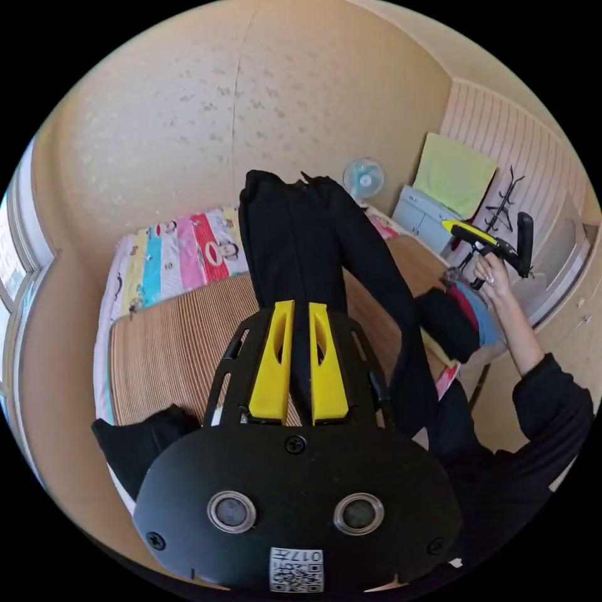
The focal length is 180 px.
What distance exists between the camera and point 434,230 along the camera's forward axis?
181.0 centimetres

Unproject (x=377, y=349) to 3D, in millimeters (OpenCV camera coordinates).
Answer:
(304, 176, 686)

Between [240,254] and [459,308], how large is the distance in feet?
3.862

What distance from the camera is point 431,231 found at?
6.052 feet

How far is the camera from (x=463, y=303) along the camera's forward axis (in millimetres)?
668

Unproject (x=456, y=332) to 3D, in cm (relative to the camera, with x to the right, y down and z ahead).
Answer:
(69.1, 11.2, 62.0)

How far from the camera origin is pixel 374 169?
1.225 m

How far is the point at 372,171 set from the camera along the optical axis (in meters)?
1.239

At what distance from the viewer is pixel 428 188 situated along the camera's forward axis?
167.6cm

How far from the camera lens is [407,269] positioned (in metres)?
1.036

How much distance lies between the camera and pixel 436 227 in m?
1.770

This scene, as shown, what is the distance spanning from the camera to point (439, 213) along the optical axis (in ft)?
5.447

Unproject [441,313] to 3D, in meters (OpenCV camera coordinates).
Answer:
(0.639, 0.027, 0.672)
